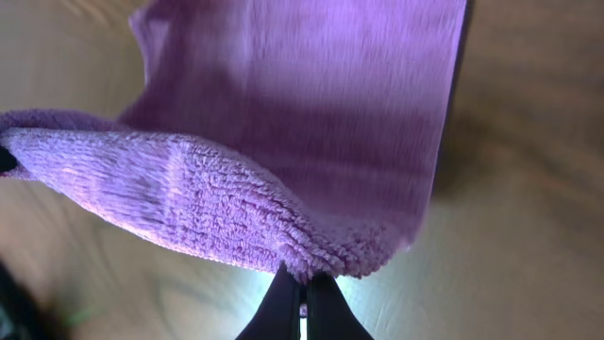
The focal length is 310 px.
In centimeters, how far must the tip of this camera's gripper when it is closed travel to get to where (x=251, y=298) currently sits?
16.8

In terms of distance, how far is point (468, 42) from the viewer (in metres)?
0.18

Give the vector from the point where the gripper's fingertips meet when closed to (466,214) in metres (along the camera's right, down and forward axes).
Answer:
(0.096, -0.008, 0.080)

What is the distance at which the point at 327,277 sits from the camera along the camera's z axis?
7.8 cm

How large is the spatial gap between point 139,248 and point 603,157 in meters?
0.36

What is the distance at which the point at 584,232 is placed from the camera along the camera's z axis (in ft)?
0.49

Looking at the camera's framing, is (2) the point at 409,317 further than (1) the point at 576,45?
Yes

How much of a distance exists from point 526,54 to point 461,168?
0.07 meters

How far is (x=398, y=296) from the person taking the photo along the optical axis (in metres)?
0.19

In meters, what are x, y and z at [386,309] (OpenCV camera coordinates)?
(0.056, 0.090, 0.194)

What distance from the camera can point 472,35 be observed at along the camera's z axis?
0.17 meters

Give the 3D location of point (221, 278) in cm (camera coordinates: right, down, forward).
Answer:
(-6.6, 9.3, 25.9)

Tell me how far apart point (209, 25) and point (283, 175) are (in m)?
0.15

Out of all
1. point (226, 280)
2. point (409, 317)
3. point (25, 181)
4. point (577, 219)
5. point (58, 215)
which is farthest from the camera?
point (25, 181)

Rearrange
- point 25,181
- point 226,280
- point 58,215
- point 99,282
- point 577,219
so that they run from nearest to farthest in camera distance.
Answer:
point 577,219 → point 226,280 → point 99,282 → point 58,215 → point 25,181

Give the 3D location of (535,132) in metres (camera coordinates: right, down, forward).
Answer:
(0.125, -0.019, 0.161)

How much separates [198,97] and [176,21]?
7.9 centimetres

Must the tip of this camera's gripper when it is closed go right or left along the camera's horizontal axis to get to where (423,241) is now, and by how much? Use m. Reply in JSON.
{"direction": "right", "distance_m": 0.076}

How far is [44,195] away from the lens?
404 millimetres

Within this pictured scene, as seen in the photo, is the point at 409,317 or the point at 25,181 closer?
the point at 409,317

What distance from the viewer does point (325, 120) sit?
21.2 centimetres

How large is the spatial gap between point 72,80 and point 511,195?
0.47 meters

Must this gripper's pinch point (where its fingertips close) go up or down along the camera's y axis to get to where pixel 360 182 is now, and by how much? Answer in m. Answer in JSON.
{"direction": "up", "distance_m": 0.026}

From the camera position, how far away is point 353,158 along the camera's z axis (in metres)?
0.20

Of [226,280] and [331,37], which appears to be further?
[226,280]

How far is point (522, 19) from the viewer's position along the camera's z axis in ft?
0.54

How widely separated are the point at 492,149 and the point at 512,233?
0.154 ft
